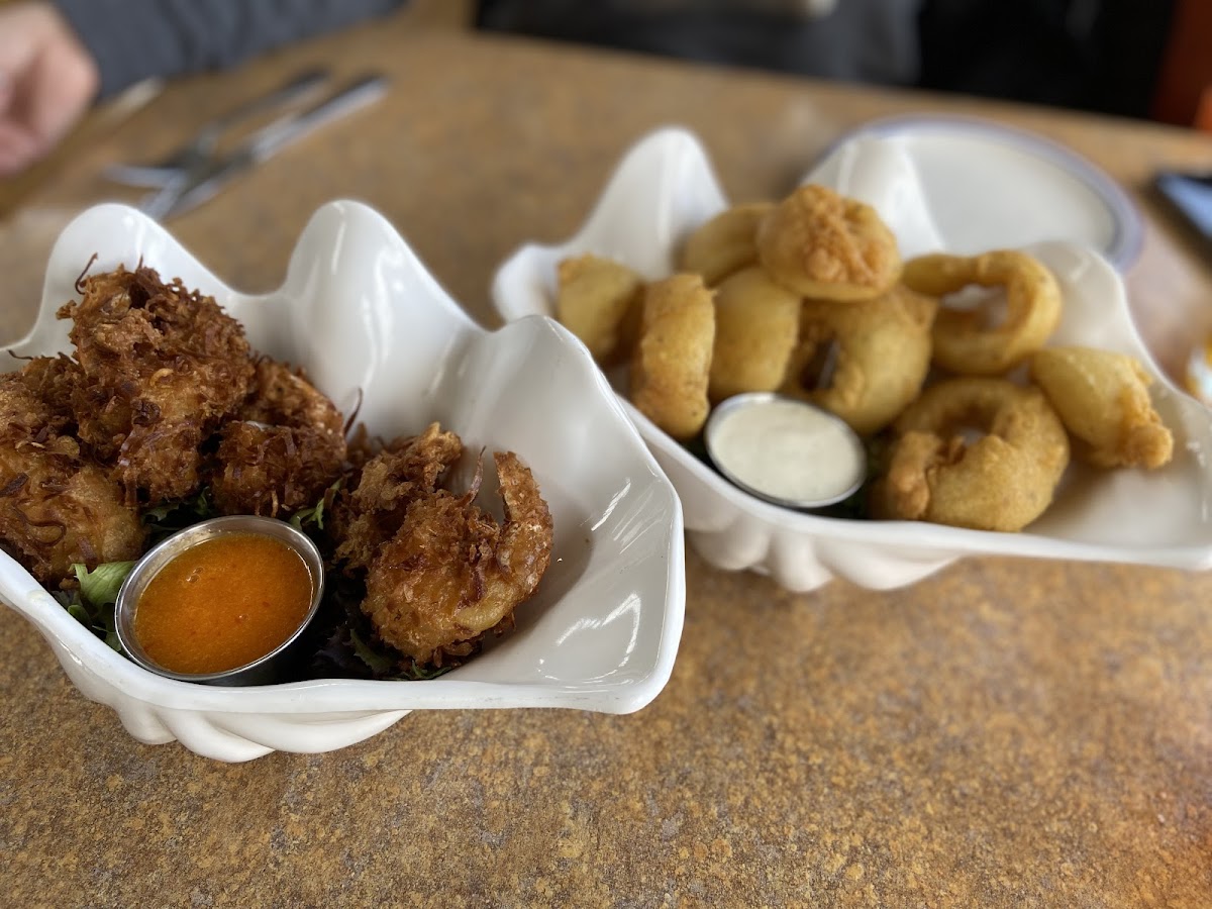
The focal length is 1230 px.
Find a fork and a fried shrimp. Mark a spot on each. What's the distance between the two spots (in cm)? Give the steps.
Fork: pixel (212, 134), depth ≈ 66.9 cm
Fried shrimp: pixel (153, 378), depth ≈ 39.3 cm
Offset in the image plane ≈ 16.4 cm
Depth offset = 66.9 − 39.3 = 27.6 cm
Total distance = √(offset in the image plane² + depth offset²) = √(16.4² + 27.6²) = 32.1 cm
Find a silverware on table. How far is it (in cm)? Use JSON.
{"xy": [257, 149], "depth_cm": 66.4}
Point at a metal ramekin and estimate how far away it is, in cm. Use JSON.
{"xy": [192, 539], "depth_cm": 39.9}
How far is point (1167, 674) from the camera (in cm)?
45.9
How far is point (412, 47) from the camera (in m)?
0.792
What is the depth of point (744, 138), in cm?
73.2
